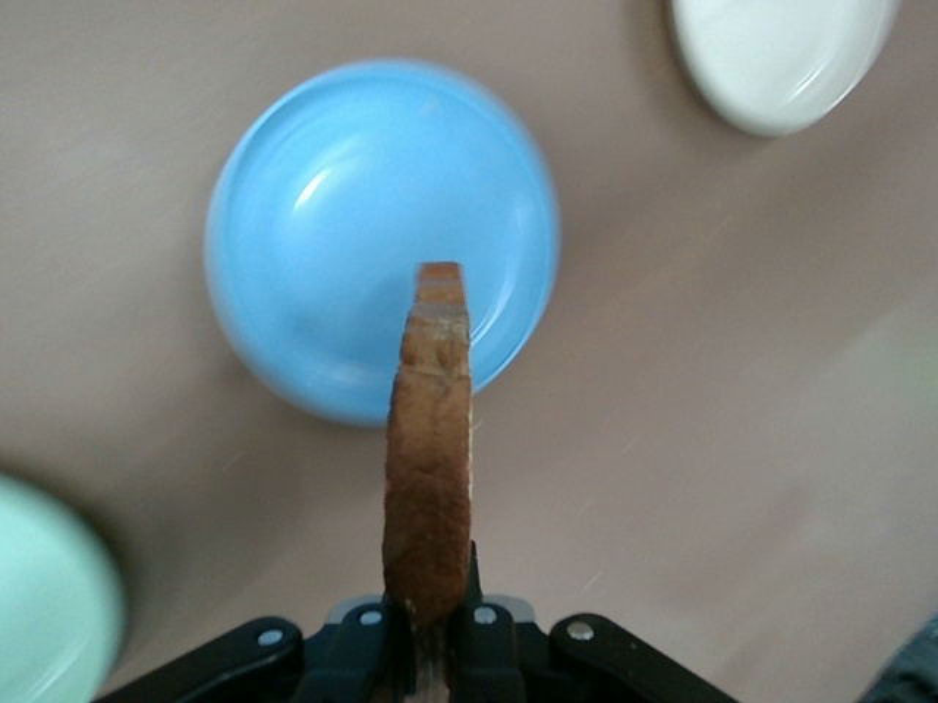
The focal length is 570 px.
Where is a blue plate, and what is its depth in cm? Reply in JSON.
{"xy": [386, 167], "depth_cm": 32.9}
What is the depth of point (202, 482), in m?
0.350
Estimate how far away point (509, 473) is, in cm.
42.9
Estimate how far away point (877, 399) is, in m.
0.555
